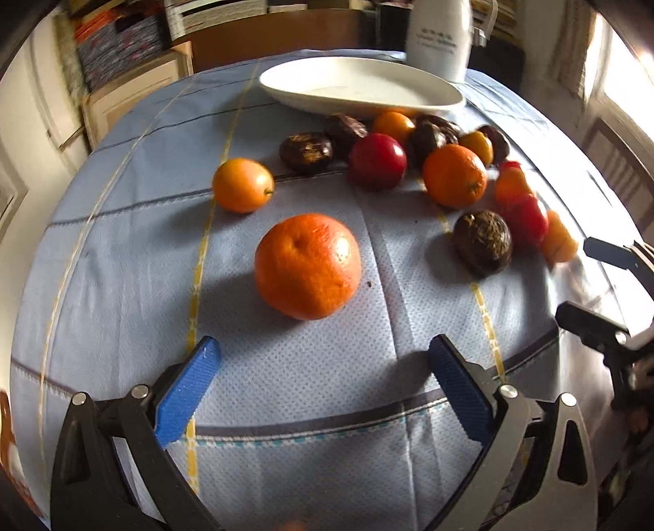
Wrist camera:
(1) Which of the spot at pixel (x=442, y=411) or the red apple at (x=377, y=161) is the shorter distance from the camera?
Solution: The spot at pixel (x=442, y=411) is closer.
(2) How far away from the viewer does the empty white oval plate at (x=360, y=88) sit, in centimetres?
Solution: 28.4 centimetres from the camera.
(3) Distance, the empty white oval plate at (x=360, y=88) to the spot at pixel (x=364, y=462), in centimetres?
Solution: About 39.3 centimetres, straight-line.
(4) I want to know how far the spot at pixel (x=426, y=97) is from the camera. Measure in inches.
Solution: The spot at pixel (x=426, y=97) sits about 10.5 inches away.
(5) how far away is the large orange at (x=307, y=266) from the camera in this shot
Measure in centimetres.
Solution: Roughly 9.4 centimetres.
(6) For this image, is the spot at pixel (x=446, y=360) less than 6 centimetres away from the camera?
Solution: No.
